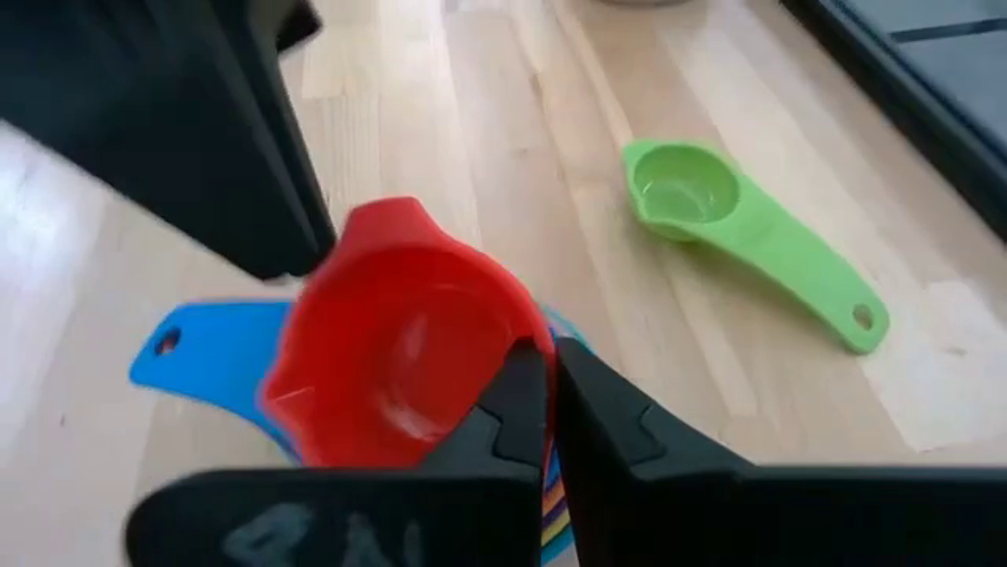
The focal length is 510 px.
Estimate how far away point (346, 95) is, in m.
0.31
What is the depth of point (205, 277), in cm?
23.5
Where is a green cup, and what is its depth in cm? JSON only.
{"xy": [740, 237], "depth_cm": 21.7}
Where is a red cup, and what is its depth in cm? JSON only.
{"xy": [400, 340], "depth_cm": 12.8}
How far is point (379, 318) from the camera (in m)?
0.12
